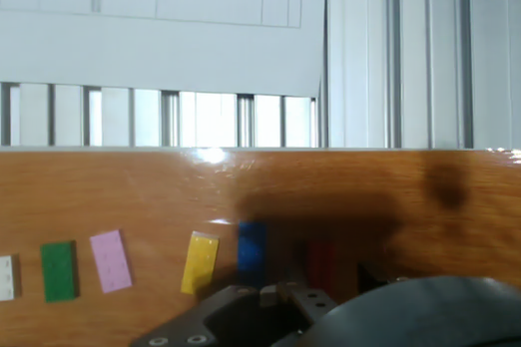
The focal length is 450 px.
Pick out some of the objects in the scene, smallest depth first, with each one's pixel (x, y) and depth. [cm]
- green toy brick: [59, 269], 25.2 cm
- magenta toy brick: [114, 273], 25.3 cm
- yellow toy brick: [203, 248], 25.6 cm
- blue toy brick: [252, 261], 26.1 cm
- red toy brick: [320, 255], 26.9 cm

